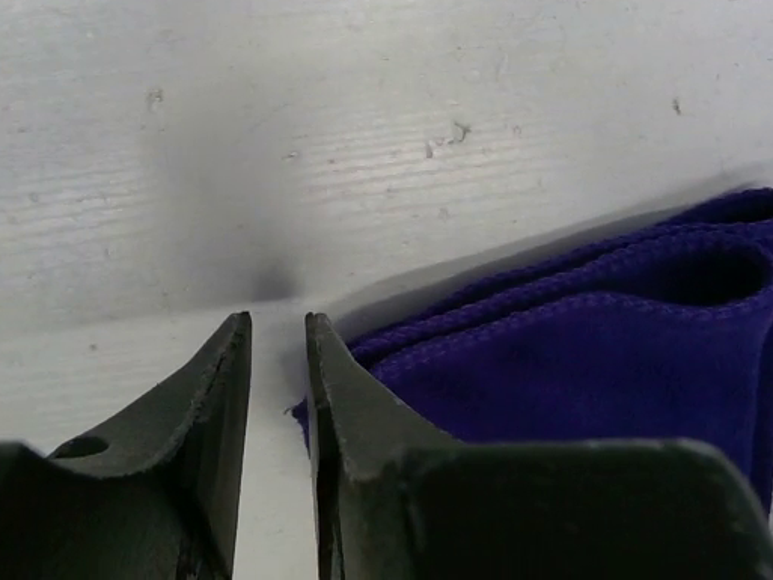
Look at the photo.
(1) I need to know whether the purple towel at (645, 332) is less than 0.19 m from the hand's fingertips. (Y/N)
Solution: Y.
